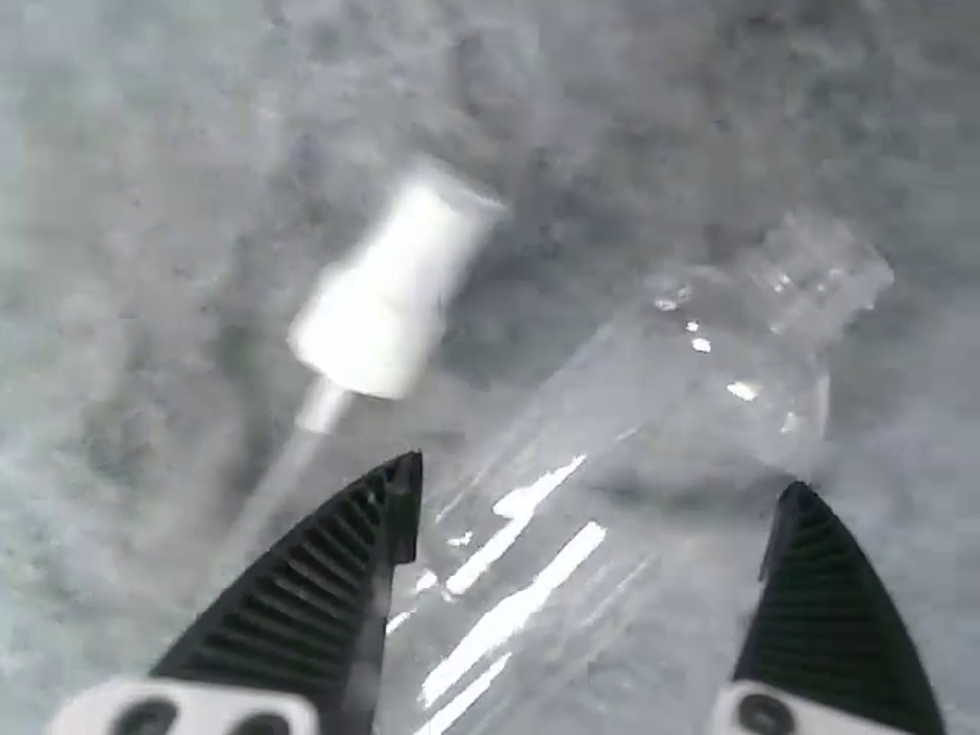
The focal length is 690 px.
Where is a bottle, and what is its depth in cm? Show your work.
Pixel: (699, 391)
Endpoints: (535, 398), (687, 552)
Apparent size = sqrt((687 - 535)^2 + (552 - 398)^2) = 216 px
True size: about 4.5 cm
Depth = focal length * true size / apparent size = 690 * 4.5 / 216 = 14.4 cm
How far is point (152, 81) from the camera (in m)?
0.14
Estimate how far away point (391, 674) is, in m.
0.17
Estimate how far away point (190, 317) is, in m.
0.15
